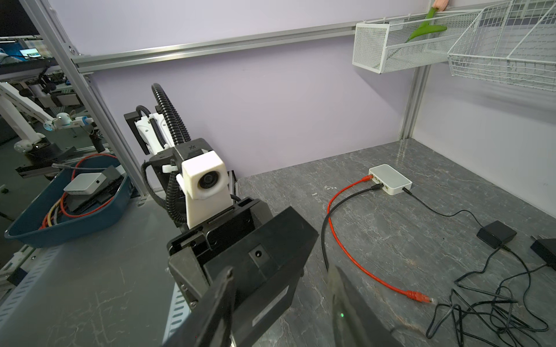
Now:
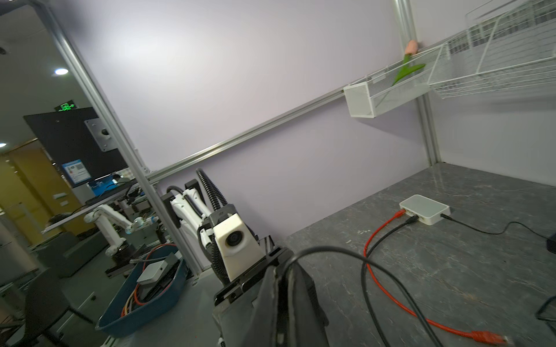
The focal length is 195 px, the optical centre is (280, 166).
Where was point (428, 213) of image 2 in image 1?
[393, 184]
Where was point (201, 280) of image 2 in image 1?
[149, 202]
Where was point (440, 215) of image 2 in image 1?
[402, 188]
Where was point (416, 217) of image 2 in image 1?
[381, 185]
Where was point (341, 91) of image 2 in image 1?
[352, 28]
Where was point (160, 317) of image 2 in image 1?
[96, 233]
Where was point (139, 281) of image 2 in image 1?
[67, 190]
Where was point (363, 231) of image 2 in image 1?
[329, 187]
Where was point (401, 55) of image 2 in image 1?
[426, 6]
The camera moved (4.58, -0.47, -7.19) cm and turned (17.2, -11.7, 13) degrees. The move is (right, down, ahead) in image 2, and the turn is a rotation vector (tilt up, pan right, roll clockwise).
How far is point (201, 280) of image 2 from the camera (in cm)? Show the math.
Match in image 1: (149, 202)
Lens distortion: small, but non-square pixels can throw off triangulation
Depth ≈ 70.5 cm
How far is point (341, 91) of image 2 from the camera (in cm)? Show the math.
Match in image 1: (352, 28)
Lens distortion: small, but non-square pixels can throw off triangulation
Depth ≈ 69.0 cm
